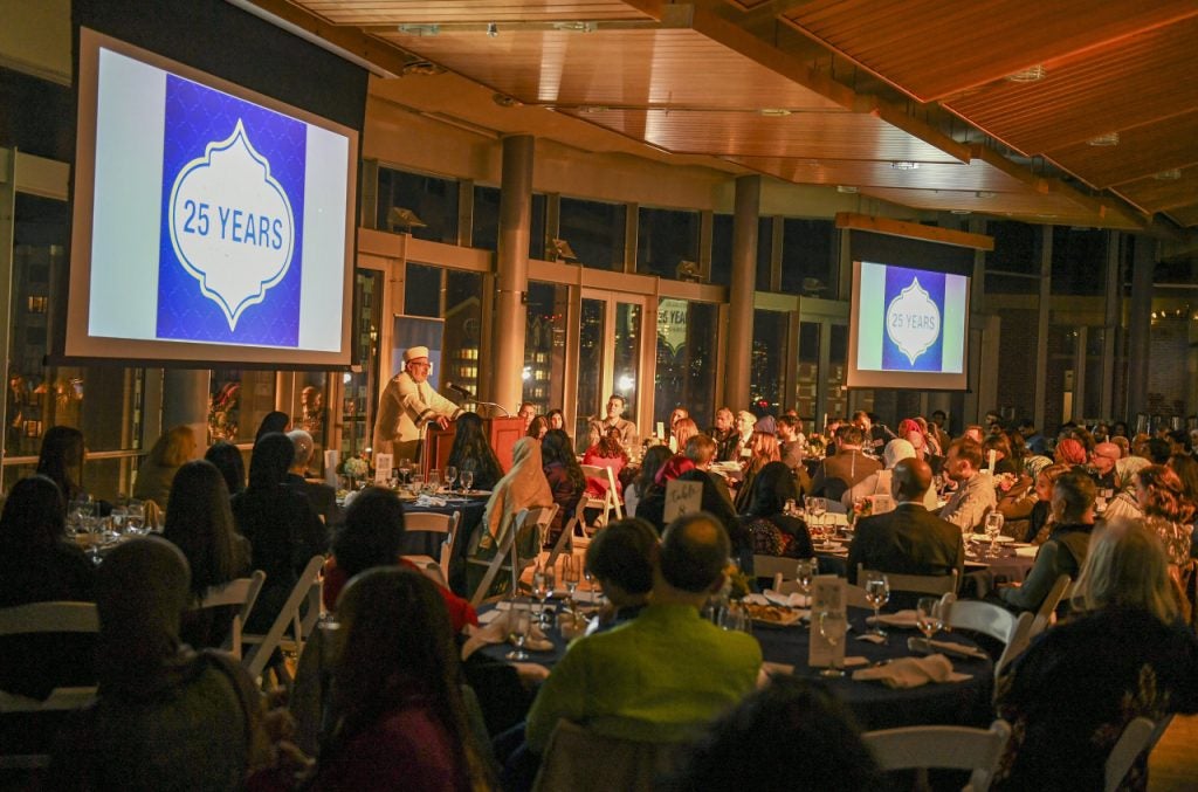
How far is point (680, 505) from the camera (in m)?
5.46
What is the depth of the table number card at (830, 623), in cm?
395.7
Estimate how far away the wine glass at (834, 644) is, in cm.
392.4
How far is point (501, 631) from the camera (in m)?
4.12
